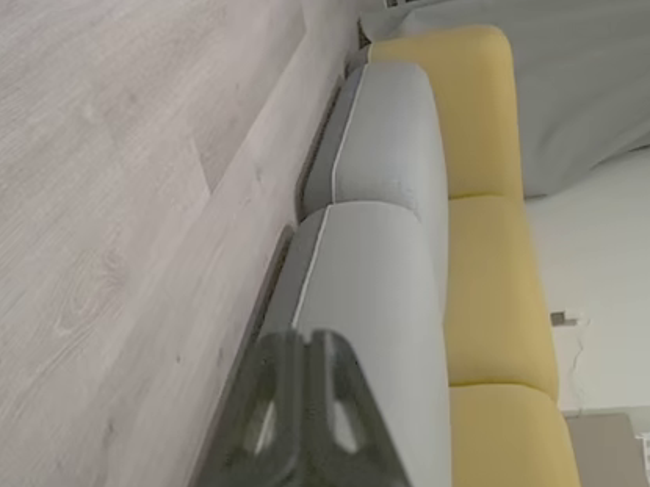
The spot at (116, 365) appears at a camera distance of 3.4 feet.
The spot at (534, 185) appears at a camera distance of 12.7 feet.
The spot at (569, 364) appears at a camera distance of 8.7 feet.
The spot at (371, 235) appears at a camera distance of 5.8 feet.
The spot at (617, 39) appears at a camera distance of 11.9 feet.
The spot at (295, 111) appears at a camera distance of 7.3 feet.
